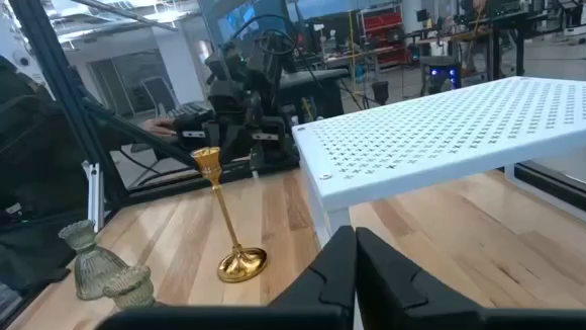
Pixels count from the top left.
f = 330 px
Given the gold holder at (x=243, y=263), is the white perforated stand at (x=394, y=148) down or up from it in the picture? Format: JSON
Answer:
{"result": "up"}
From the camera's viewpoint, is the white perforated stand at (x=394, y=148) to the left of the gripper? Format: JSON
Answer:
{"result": false}
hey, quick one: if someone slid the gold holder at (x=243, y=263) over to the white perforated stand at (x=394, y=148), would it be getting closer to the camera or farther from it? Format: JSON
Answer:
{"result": "closer"}
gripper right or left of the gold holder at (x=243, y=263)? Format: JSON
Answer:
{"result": "right"}
